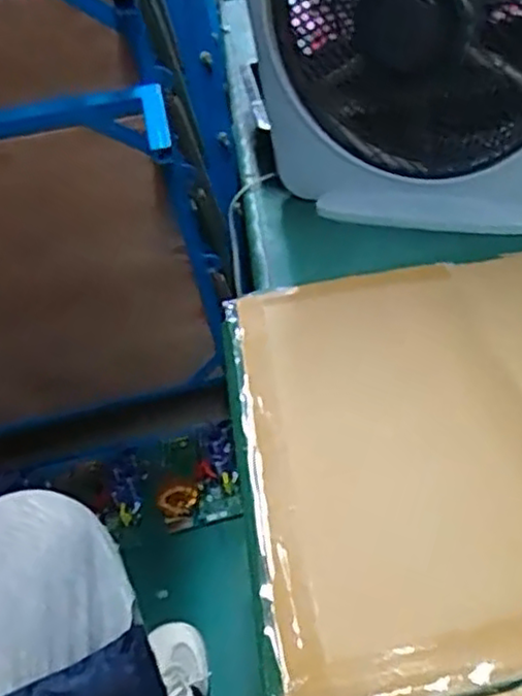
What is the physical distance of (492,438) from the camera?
1.567 ft

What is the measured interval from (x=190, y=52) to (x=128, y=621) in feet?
2.49

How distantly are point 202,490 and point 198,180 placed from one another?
48.9cm

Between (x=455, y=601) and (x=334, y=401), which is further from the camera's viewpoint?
(x=334, y=401)

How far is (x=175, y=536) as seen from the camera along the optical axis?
1.10 meters

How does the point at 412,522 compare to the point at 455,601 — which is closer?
the point at 455,601

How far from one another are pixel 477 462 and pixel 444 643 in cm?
13.9

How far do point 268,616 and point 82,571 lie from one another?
205 millimetres

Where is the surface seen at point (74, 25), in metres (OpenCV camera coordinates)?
(-0.198, -0.353, 0.791)

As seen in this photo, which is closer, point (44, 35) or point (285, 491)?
point (285, 491)

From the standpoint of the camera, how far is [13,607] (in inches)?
20.58

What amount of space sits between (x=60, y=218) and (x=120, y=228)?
0.07m

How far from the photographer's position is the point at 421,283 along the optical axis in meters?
0.64

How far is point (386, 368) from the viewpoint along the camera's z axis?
55.6 cm

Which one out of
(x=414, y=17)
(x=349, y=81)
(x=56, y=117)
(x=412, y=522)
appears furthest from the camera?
(x=56, y=117)

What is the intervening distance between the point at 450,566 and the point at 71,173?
2.111ft

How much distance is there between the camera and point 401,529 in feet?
1.41

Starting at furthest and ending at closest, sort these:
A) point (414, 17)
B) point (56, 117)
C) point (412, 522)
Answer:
1. point (56, 117)
2. point (414, 17)
3. point (412, 522)

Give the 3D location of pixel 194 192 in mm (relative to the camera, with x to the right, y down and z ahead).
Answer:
(-83, -206, 936)

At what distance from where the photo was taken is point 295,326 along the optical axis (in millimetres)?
618

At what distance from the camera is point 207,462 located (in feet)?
3.71

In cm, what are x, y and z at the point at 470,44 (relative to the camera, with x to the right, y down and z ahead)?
(19.6, -28.3, 62.1)

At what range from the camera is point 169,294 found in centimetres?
98.8
